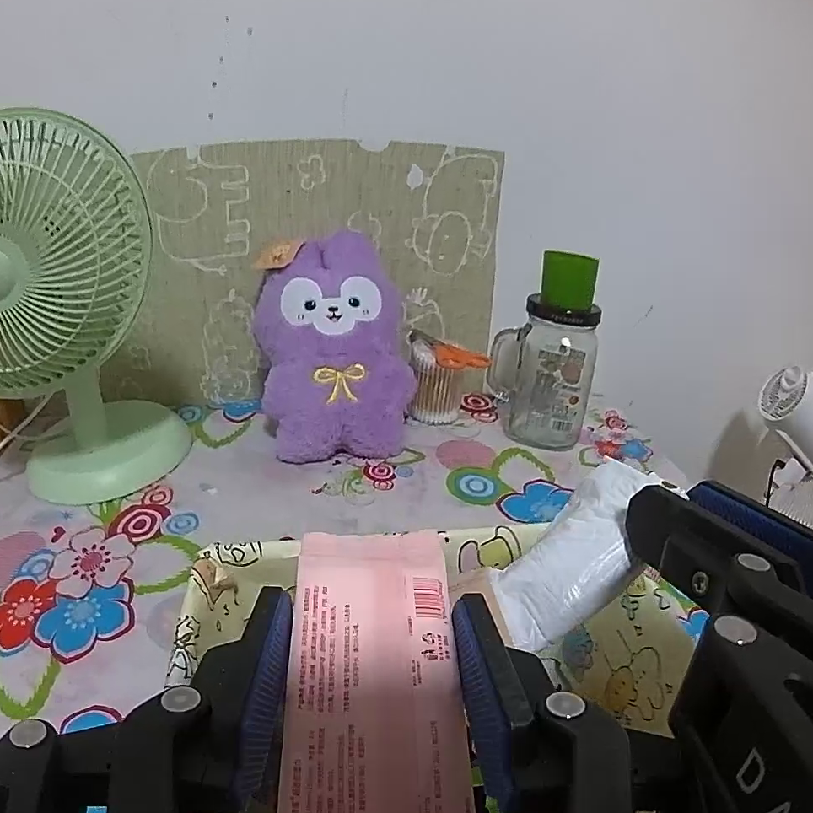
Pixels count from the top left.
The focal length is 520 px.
<question>Is the purple plush bunny @ (327,315) small enough across to fit a 200 millimetres opening? Reply YES or NO.</question>
<answer>YES</answer>
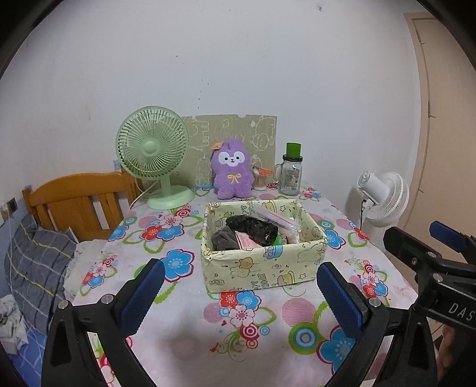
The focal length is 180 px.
<question>Is the purple plush toy @ (230,161) small enough across to fit a 220 millimetres opening? Reply YES or NO.</question>
<answer>YES</answer>
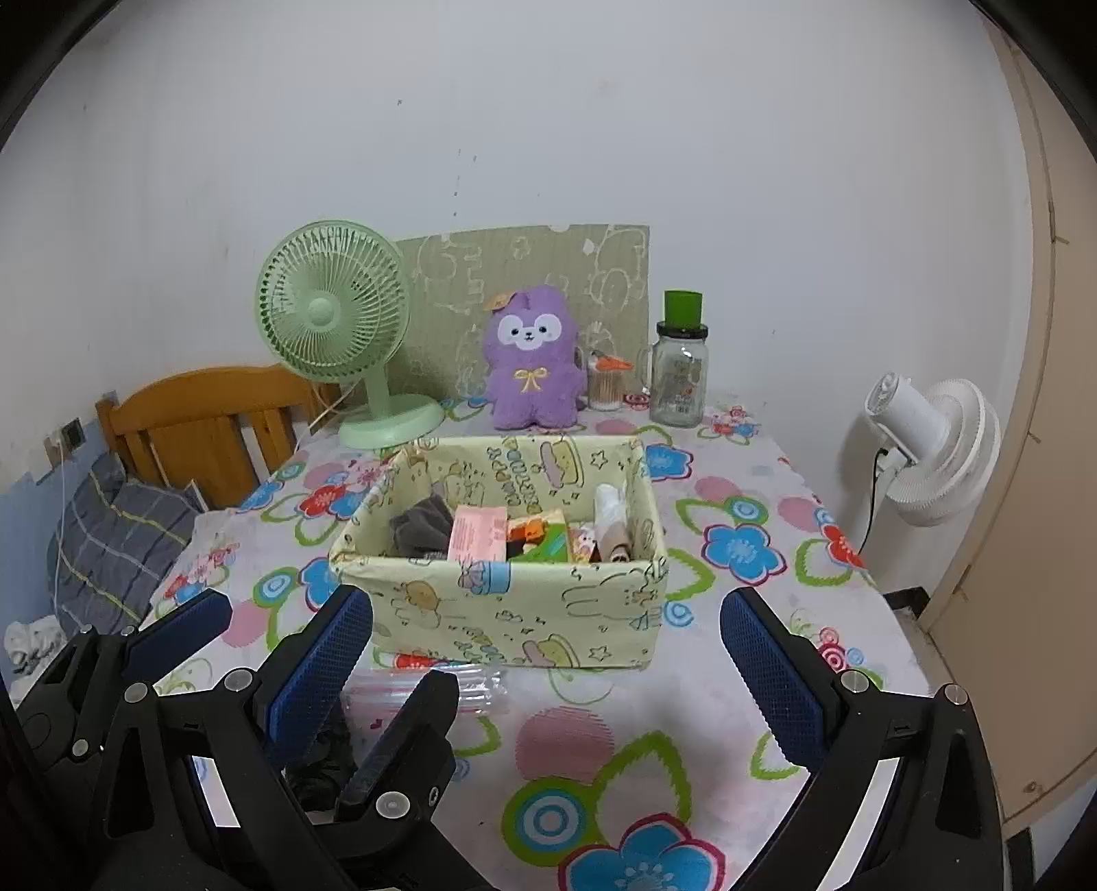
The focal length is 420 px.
<question>Is the purple plush @ (535,382) small enough across to fit a 280 millimetres opening? Reply YES or NO.</question>
<answer>YES</answer>
